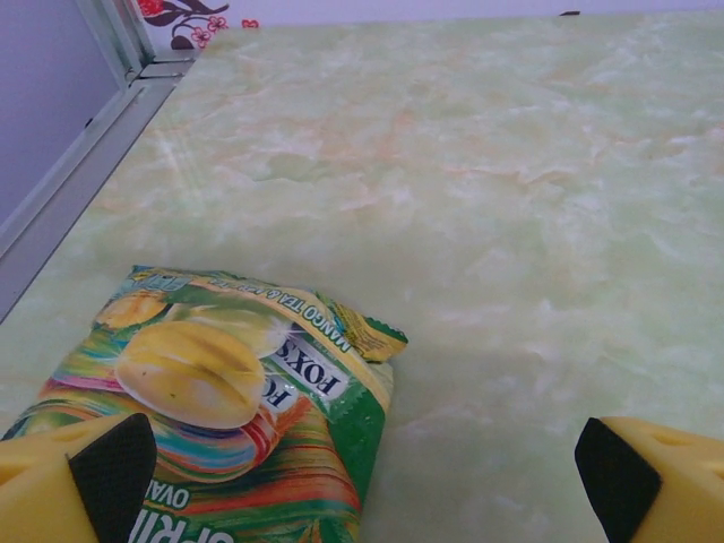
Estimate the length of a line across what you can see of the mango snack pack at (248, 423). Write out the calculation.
Physical size ≈ 11.5 cm
Edges: (53, 373), (374, 456)
Size in the image = √((374 - 53)² + (456 - 373)²) = 332 px
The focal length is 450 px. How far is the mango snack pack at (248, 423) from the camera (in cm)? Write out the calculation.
Distance = focal length × physical size / size in the image = 450 × 11.5 / 332 = 15.6 cm
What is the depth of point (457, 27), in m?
0.381
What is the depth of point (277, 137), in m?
0.290
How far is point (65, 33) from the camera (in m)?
0.363
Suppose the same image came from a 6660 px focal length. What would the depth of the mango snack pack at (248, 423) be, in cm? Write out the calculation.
Distance = focal length × physical size / size in the image = 6660 × 11.5 / 332 = 230.7 cm
